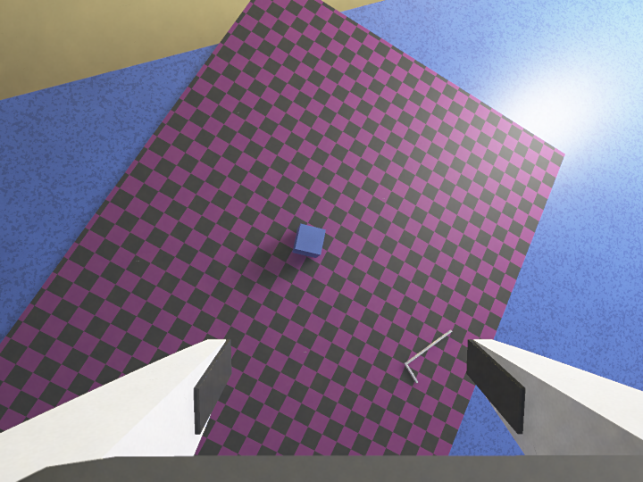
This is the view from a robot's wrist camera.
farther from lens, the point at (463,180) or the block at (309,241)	point at (463,180)
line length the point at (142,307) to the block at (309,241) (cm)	17.8
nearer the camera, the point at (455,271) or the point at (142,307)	point at (142,307)
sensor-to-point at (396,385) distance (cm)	40.5
